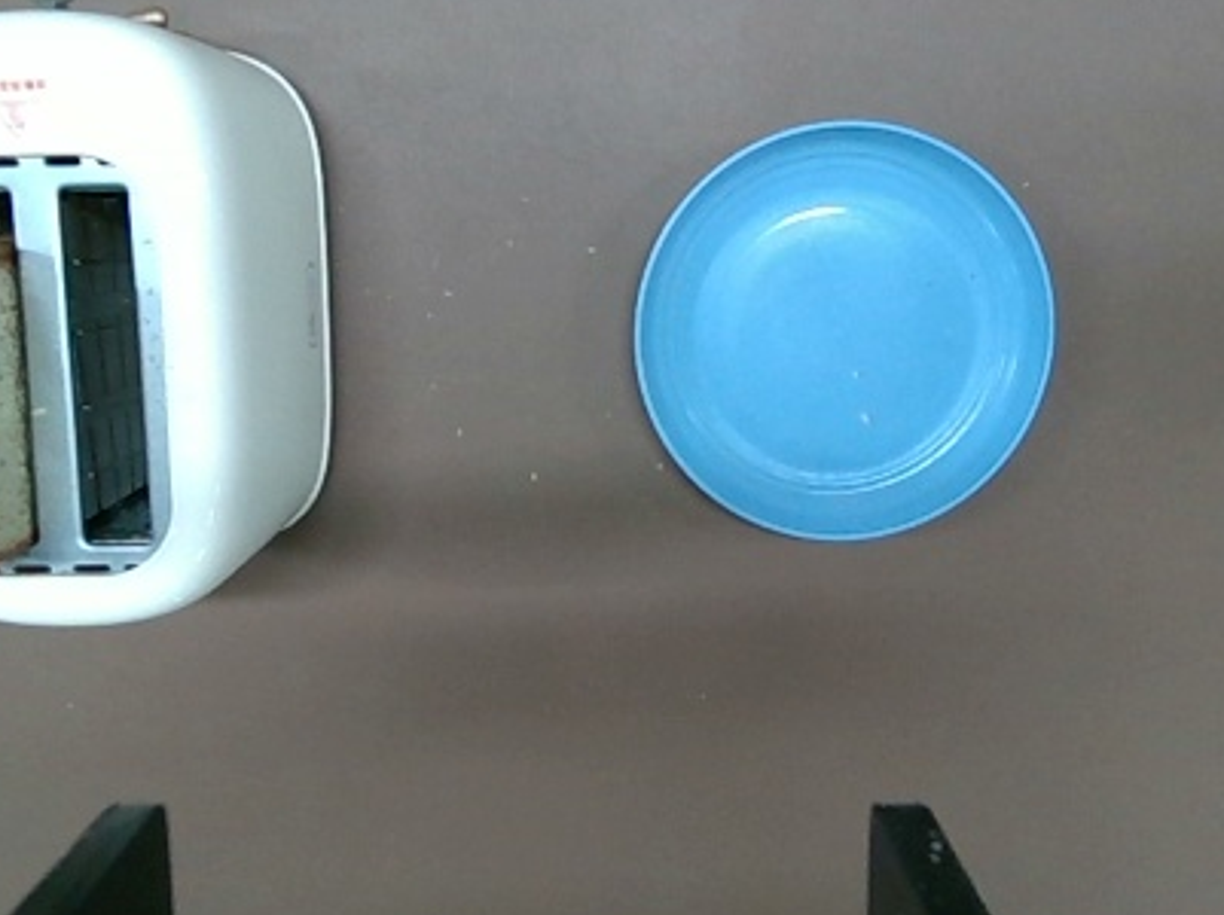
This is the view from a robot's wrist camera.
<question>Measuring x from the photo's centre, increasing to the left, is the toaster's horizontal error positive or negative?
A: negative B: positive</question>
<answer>B</answer>
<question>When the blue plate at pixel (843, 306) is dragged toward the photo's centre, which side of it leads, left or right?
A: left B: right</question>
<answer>A</answer>
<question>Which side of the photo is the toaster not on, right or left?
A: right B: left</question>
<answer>A</answer>
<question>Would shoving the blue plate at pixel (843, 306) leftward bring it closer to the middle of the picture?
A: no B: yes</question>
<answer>B</answer>
